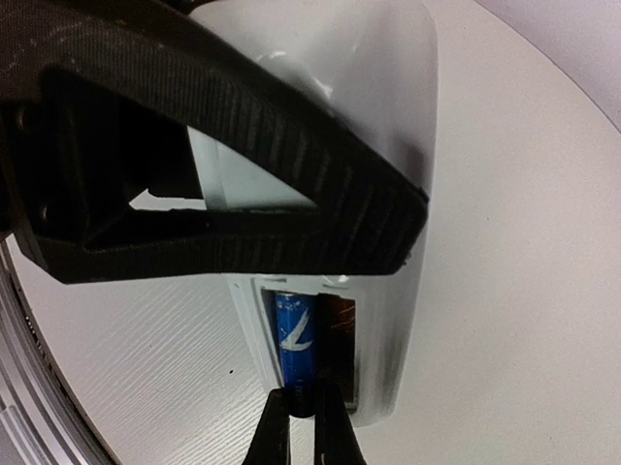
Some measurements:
Roughly how far is the blue battery near (295, 334) from point (362, 66) in the actual scene?
a) 29 mm
b) 63 mm
c) 6 mm
d) 14 mm
Answer: b) 63 mm
Ranking the blue battery near (295, 334) and point (315, 194) by distance from the camera, which comes out farther?
a) the blue battery near (295, 334)
b) point (315, 194)
Answer: a) the blue battery near (295, 334)
Is the white remote control near (387, 145) or point (59, 359) the nearer one?
a) point (59, 359)
b) the white remote control near (387, 145)
Answer: b) the white remote control near (387, 145)
is the camera less than 200 mm away from point (524, 20)
a) Yes
b) No
Answer: b) No
From this vantage point, how far off is point (424, 337)?
a) 251 mm
b) 791 mm
c) 446 mm
Answer: a) 251 mm
Tell me the distance between the white remote control near (387, 145) and point (315, 194). In mm, please.
Answer: 14 mm.
distance camera point (237, 290)
a) 131 mm
b) 81 mm
Answer: b) 81 mm
How far into the scene is point (526, 157), counting from the camera?
a) 296 mm
b) 1118 mm
c) 575 mm
d) 2173 mm
Answer: a) 296 mm
